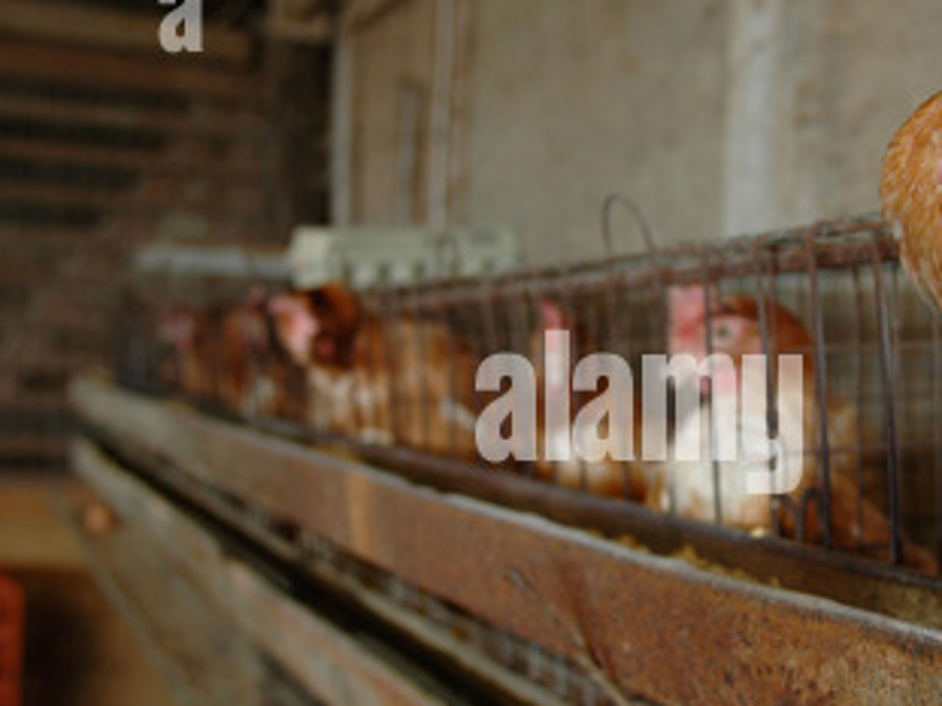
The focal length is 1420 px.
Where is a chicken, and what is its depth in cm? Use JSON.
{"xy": [752, 431], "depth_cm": 99.5}
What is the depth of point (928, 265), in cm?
65.4
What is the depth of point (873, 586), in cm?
64.3
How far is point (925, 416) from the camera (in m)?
1.328
